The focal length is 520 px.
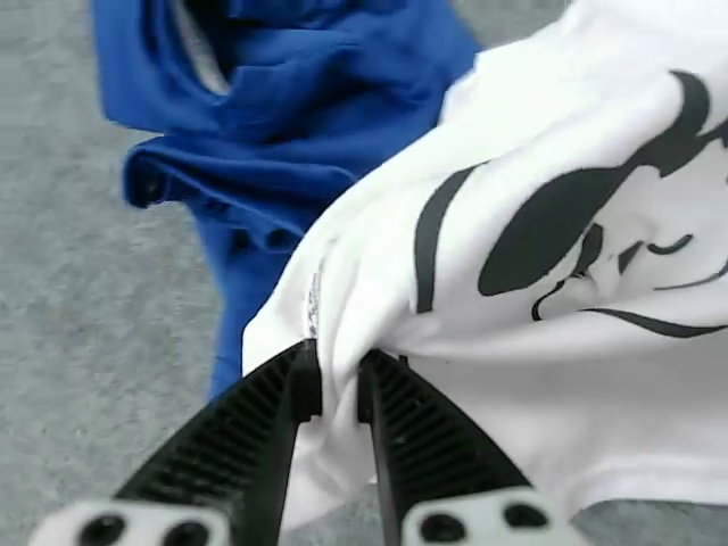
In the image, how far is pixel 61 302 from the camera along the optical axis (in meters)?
0.252

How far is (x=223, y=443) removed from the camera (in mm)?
92

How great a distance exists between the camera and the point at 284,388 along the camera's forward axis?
0.110 meters

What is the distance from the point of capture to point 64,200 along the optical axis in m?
0.256

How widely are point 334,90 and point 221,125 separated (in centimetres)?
4.3

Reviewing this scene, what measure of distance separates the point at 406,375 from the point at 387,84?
4.74 inches

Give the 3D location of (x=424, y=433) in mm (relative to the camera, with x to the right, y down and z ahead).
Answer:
(13, 31, 96)

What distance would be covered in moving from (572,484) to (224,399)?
11.7 centimetres

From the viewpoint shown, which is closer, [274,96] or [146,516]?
[146,516]

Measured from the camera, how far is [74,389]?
246 mm

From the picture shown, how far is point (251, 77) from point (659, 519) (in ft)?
0.655

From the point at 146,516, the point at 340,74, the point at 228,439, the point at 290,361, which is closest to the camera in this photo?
the point at 146,516

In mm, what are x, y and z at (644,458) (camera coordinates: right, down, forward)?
(90, 59, 160)

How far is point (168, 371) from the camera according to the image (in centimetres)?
23.2

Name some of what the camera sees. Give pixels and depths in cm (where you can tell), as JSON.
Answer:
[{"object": "crumpled blue shirt", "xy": [286, 125], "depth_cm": 18.6}, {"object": "white shirt", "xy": [546, 228]}]

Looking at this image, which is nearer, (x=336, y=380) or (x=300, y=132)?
(x=336, y=380)

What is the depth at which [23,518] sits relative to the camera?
0.251m

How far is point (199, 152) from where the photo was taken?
0.182 m
